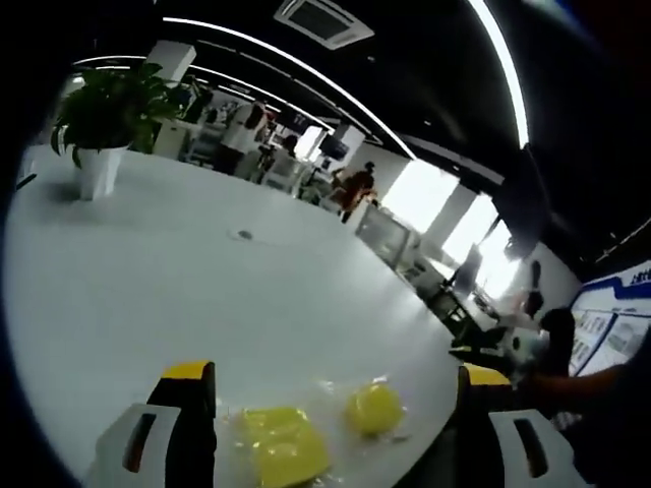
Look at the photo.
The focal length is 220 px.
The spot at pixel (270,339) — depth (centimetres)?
29.9 cm

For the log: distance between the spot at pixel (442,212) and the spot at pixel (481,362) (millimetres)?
4807 mm

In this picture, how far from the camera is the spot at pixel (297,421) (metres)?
0.174 m

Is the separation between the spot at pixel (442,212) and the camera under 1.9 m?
no

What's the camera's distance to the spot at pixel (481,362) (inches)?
13.7 in

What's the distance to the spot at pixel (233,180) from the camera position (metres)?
0.829 m

